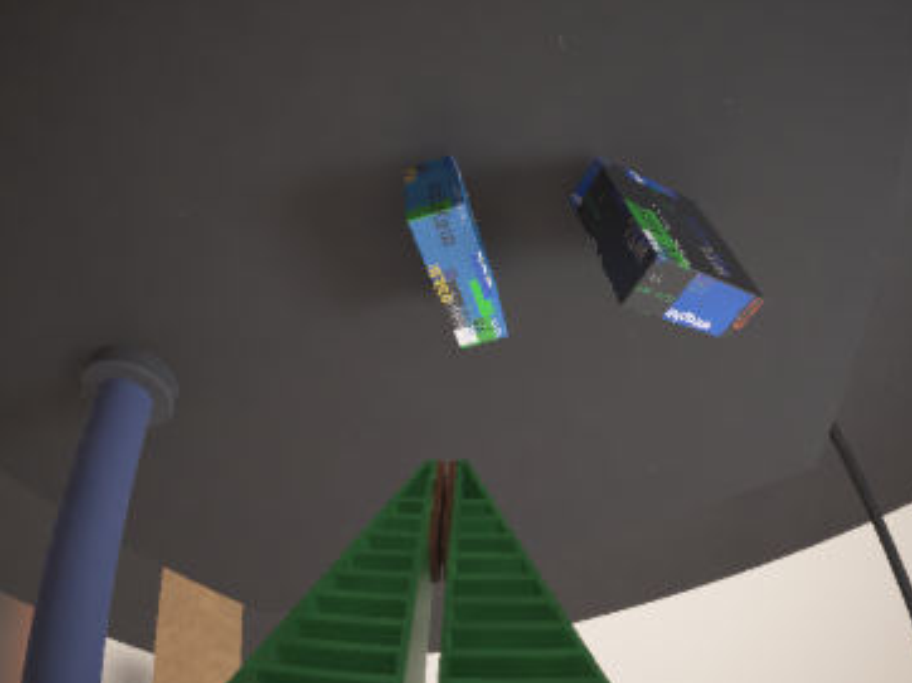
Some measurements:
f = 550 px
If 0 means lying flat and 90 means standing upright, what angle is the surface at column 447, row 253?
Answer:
0°
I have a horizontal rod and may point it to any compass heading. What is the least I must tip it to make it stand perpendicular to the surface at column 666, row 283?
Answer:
90°
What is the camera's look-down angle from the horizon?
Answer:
45°
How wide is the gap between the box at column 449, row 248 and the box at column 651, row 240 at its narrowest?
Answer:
6 centimetres
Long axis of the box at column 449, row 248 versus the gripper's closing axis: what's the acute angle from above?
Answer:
75°
